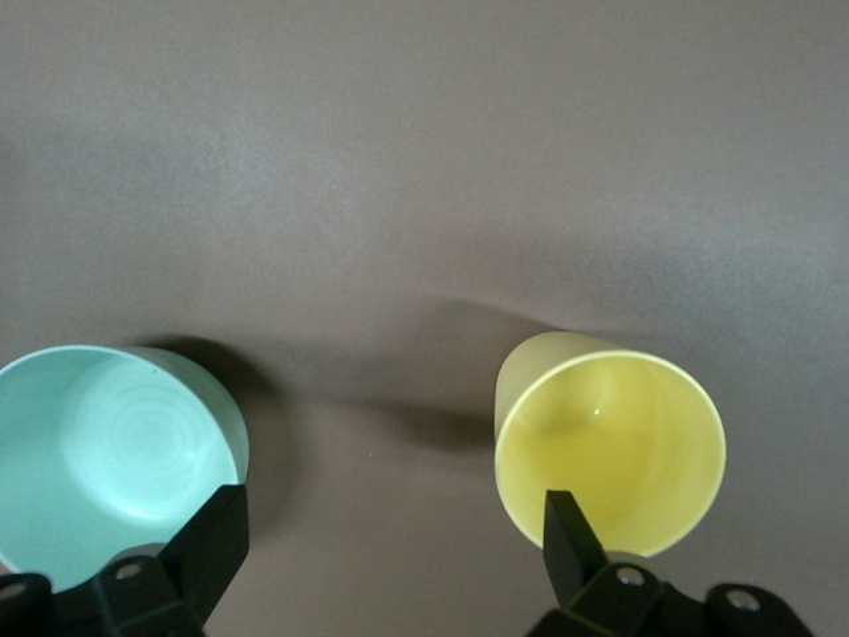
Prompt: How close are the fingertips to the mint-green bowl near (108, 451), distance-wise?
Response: 18.0 cm

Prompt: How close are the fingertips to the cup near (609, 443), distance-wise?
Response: 11.6 cm

